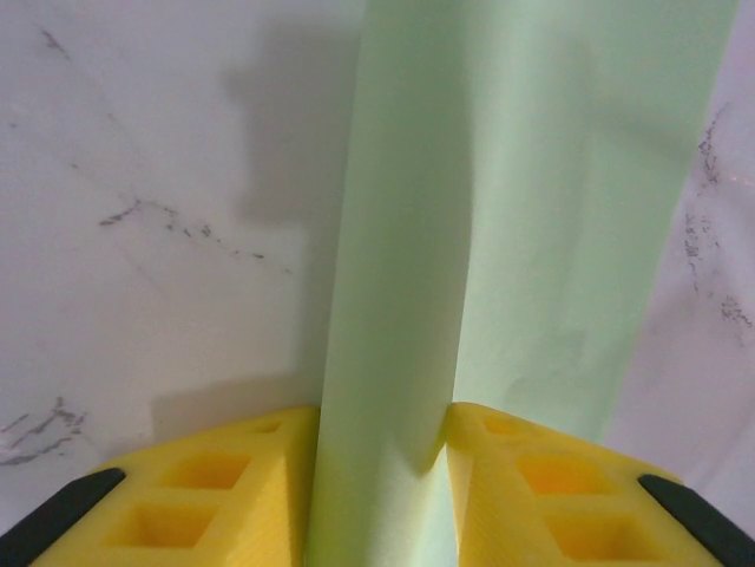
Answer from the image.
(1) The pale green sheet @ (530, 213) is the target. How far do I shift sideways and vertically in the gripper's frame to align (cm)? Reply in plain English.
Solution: To center the pale green sheet @ (530, 213) on the tool axis, the gripper moves 3.1cm to the right and 3.8cm up.
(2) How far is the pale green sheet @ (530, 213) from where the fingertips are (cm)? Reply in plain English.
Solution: From the fingertips, the distance to the pale green sheet @ (530, 213) comes to 5.4cm.
